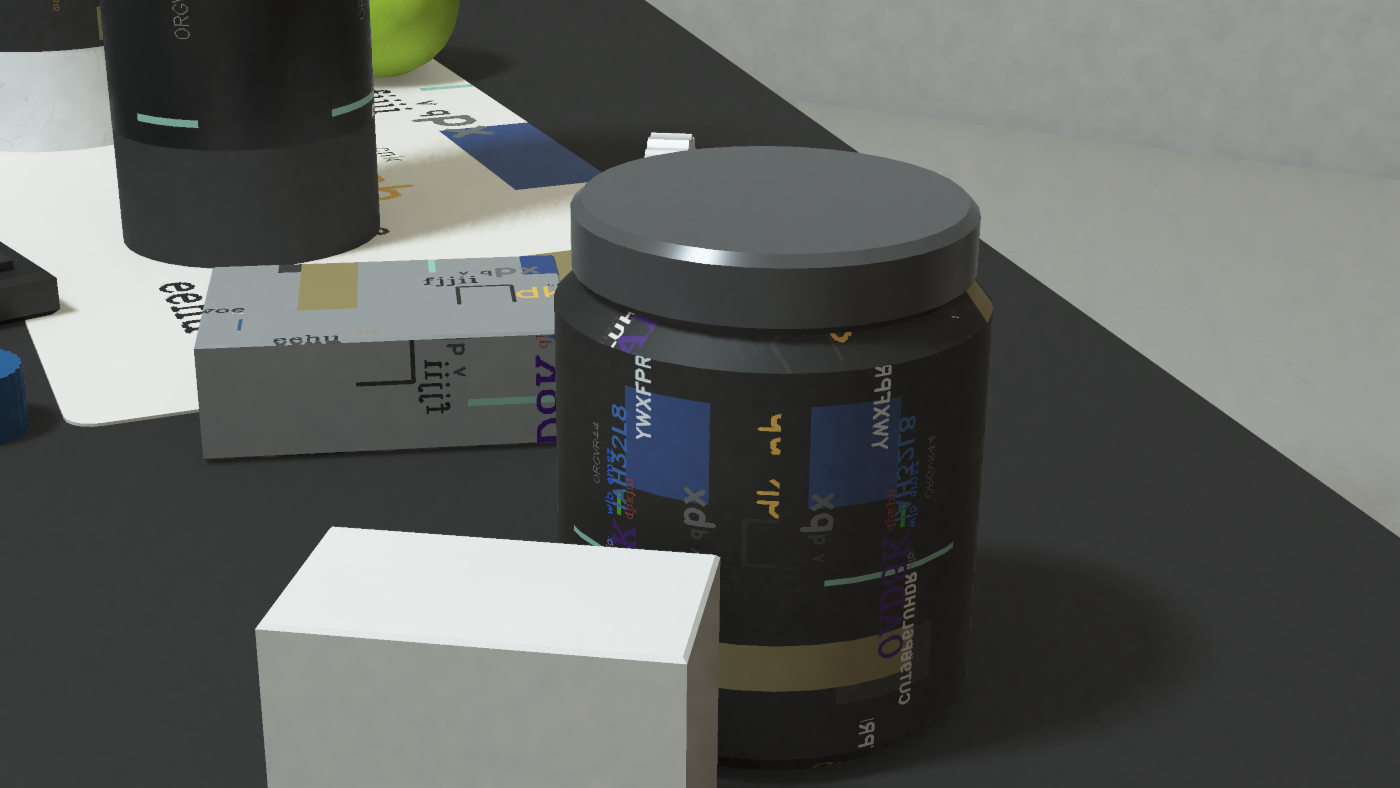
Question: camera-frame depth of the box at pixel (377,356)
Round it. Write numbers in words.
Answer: Fifty-one centimetres

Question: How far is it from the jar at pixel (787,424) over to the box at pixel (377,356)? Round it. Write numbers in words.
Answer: Nineteen centimetres

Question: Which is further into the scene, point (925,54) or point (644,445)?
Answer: Point (925,54)

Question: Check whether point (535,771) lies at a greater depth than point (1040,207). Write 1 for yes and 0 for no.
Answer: 0

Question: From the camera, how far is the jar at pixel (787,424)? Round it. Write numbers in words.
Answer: Thirty-five centimetres

